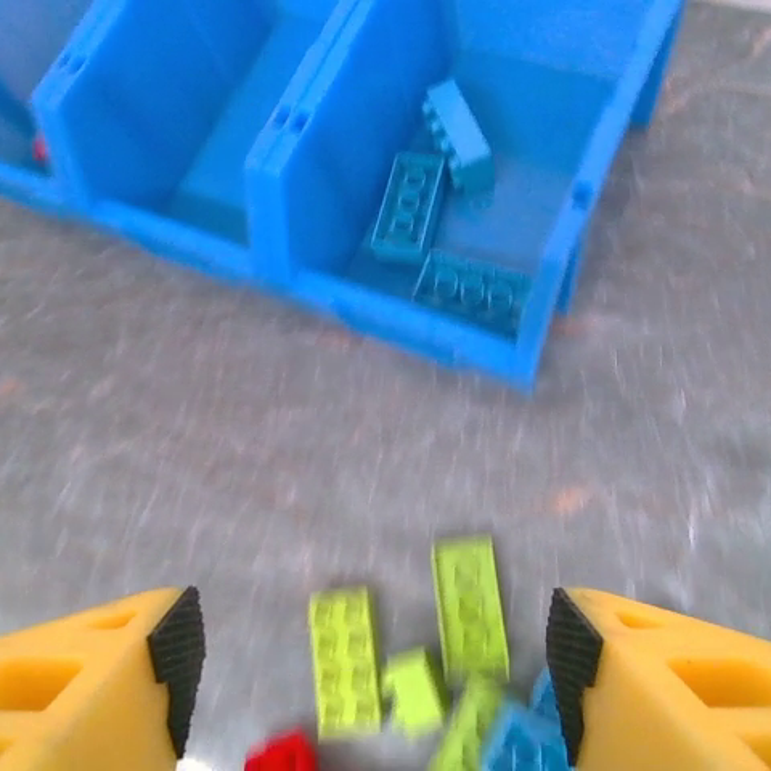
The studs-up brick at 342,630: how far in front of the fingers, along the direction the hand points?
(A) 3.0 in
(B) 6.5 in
B
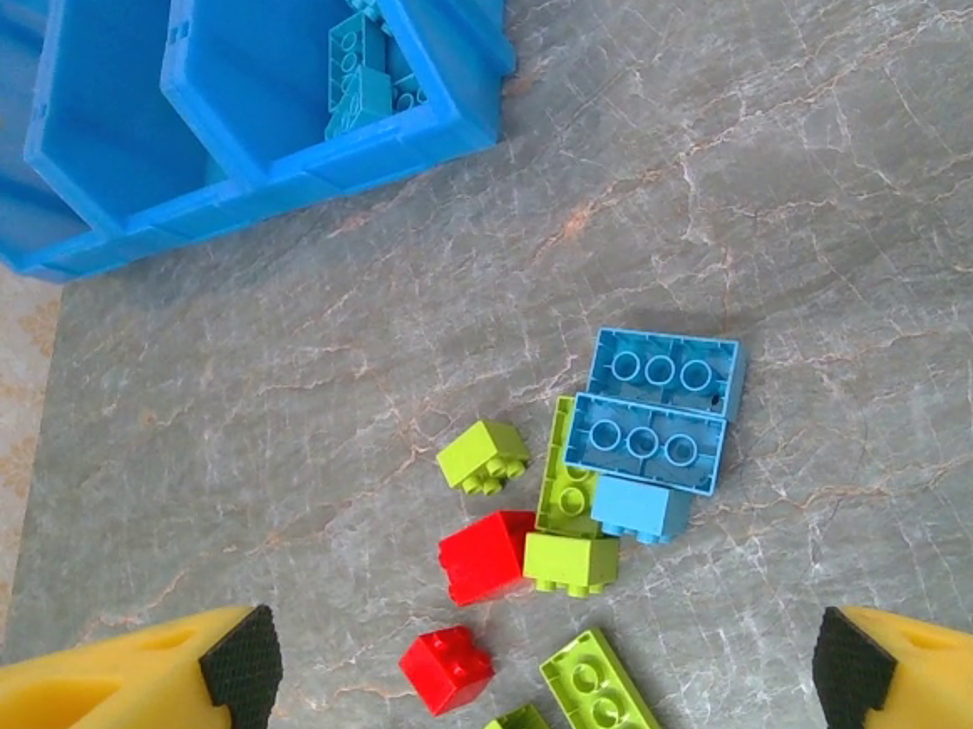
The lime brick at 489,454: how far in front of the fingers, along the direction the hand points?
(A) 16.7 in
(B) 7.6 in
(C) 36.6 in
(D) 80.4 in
B
